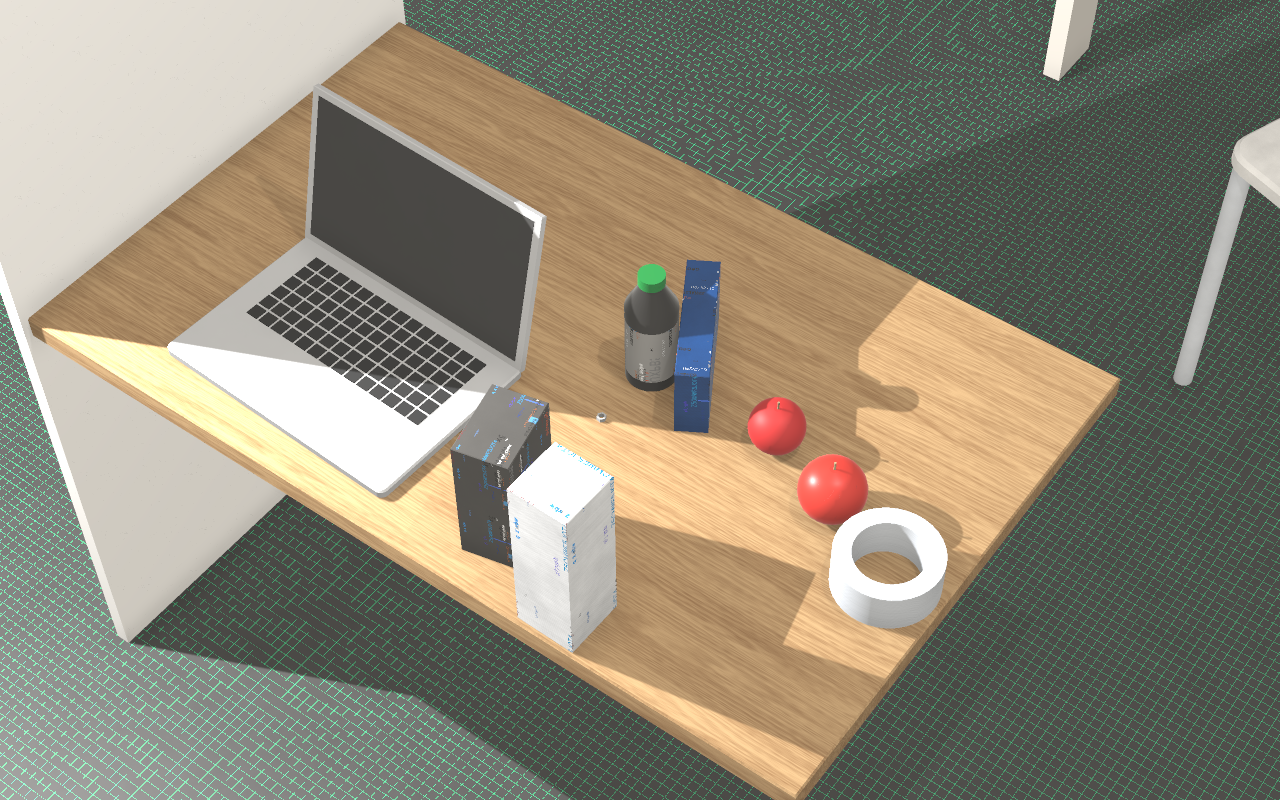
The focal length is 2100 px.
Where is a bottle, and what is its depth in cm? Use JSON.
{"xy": [651, 331], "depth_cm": 223.1}
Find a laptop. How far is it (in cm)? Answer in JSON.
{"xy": [379, 303], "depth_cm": 237.6}
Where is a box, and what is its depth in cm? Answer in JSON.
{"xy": [495, 467], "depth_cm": 203.3}
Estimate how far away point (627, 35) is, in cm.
368.6
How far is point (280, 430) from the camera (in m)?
2.269
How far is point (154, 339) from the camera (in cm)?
235.9
